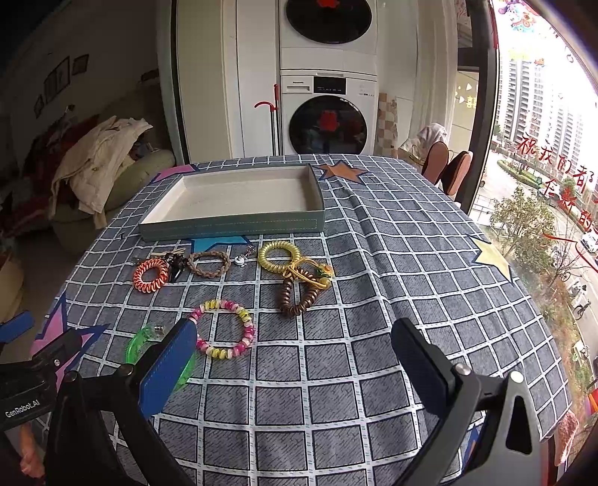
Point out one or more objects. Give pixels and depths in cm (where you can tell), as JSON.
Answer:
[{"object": "shallow teal tray", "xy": [232, 225], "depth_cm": 31.5}, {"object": "orange coil band", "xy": [151, 275]}, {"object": "pink-yellow bead bracelet", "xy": [224, 329]}, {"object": "yellow coil band", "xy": [278, 254]}, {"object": "braided brown bracelet", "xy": [209, 264]}, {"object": "green bangle", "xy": [144, 342]}]

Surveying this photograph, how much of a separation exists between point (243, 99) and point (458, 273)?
4.831 feet

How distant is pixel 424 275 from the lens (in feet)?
0.84

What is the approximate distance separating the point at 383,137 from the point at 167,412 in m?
1.67

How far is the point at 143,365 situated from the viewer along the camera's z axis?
6.5 centimetres

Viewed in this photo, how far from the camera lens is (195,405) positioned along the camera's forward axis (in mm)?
148

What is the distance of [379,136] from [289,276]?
1.48 meters

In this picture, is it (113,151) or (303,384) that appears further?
(113,151)

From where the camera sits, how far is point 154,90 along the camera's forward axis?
3.311ft

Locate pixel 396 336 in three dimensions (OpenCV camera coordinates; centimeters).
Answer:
(4.9, 3.8, 9.6)

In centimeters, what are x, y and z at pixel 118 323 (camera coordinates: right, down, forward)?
(-20.5, 8.1, 20.5)

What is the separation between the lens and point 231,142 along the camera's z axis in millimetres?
1115

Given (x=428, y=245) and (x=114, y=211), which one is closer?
(x=428, y=245)

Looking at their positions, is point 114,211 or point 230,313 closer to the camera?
point 230,313

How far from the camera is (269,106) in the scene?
107.0 centimetres

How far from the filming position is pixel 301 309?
0.21 meters

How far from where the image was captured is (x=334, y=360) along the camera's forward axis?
0.18 meters

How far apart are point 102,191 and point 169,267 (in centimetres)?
100.4
